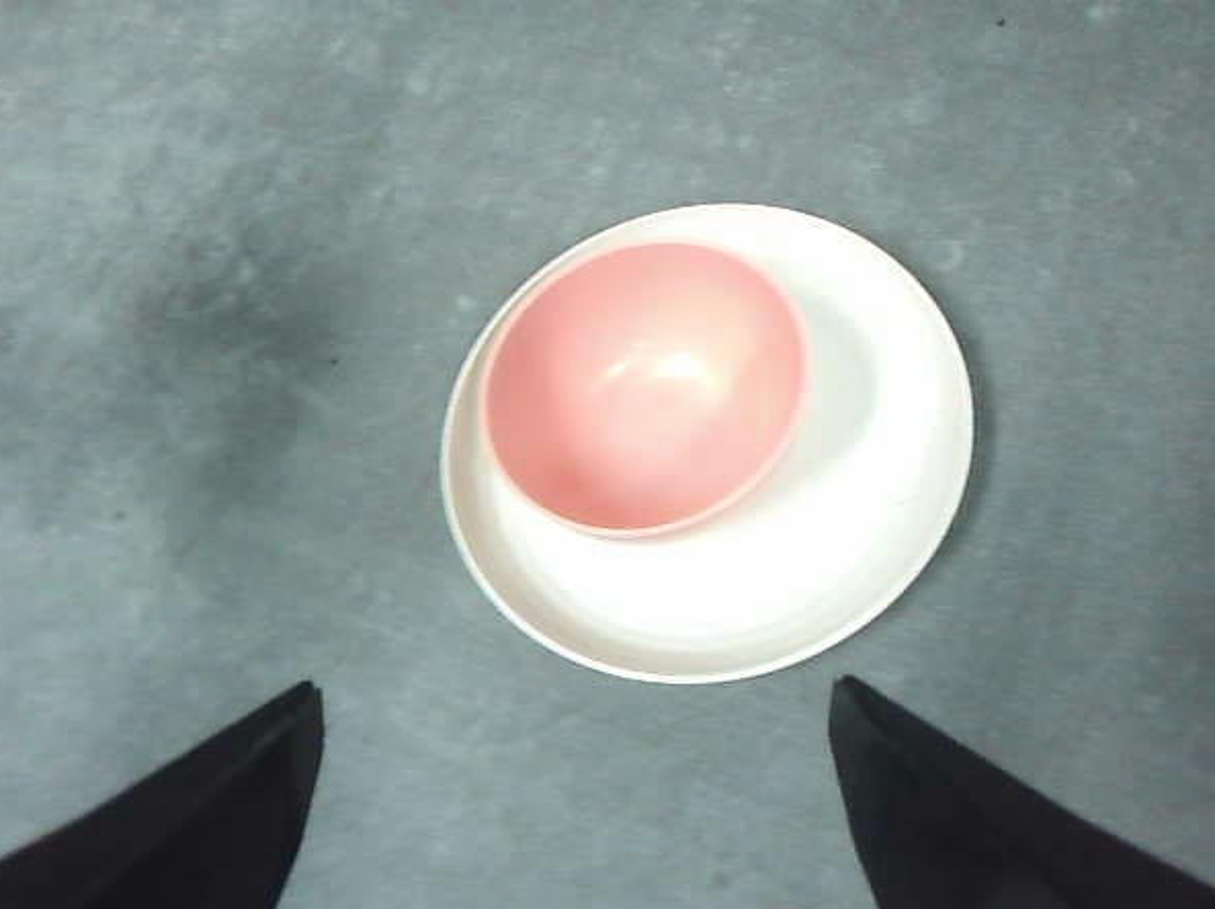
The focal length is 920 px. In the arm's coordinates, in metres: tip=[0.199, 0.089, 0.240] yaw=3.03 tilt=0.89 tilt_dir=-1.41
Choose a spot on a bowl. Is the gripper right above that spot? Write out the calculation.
Bowl: pixel (642, 385)
Spot straight below the gripper: (771, 866)
Offset right in the picture ≈ -0.038 m
Offset up in the picture ≈ 0.193 m
Picture right, in the arm's axes = (cos(yaw), sin(yaw)) = (cos(3.03), sin(3.03)) = (-0.994, 0.111)
Picture up, in the arm's axes = (-sin(yaw), cos(yaw)) = (-0.111, -0.994)
Move = offset right × picture right + offset up × picture up = -0.038 × (-0.994, 0.111) + 0.193 × (-0.111, -0.994) = (0.016, -0.196) m
Goal = tip + move = (0.199, 0.089) + (0.016, -0.196) = (0.215, -0.107) m
Length of the move = √(0.016² + (-0.196)²) = 0.197 m
Lined up (within 0.02 m)? 0.197 ≥ 0.02, so no
